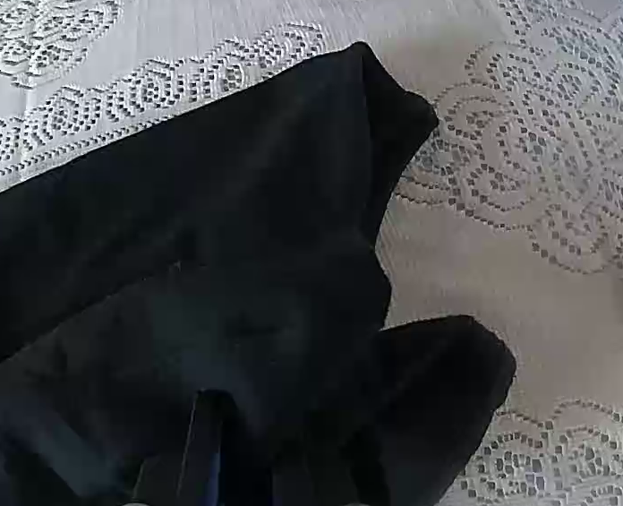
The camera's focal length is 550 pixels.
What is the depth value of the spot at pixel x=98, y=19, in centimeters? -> 26.6 centimeters
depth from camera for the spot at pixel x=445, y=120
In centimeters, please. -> 21.0 centimeters
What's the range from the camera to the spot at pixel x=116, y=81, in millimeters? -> 245 millimeters
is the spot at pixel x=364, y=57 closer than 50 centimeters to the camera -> Yes
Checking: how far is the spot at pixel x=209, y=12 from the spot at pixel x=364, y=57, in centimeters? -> 9.4 centimeters
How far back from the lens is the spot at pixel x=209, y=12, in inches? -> 9.9 inches
